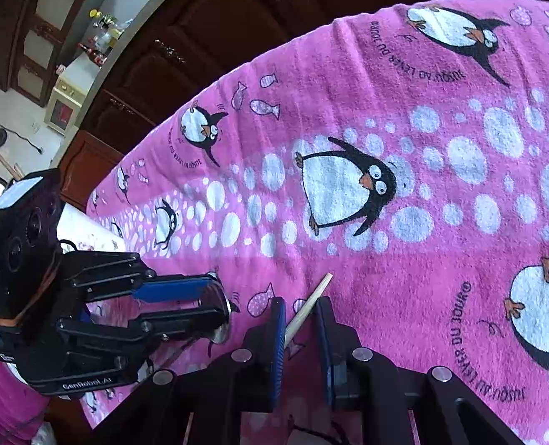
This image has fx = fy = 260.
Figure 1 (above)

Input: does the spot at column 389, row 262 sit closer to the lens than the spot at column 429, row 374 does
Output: Nope.
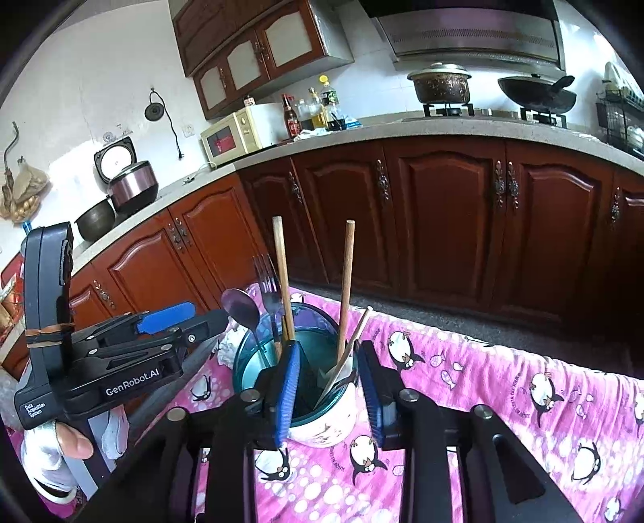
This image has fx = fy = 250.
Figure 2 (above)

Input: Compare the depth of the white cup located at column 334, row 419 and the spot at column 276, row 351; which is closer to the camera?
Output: white cup located at column 334, row 419
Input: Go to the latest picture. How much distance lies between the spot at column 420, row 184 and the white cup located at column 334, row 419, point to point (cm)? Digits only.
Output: 75
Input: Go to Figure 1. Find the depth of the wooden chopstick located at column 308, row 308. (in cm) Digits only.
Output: 12
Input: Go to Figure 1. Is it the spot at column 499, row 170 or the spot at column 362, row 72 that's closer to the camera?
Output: spot at column 499, row 170
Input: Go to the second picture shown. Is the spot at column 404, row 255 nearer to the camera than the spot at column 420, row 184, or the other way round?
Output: spot at column 420, row 184
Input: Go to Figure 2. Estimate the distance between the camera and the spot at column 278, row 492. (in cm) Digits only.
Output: 21
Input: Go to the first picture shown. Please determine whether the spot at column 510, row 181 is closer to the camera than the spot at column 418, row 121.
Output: Yep.
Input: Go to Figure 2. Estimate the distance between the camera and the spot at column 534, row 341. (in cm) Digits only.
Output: 73
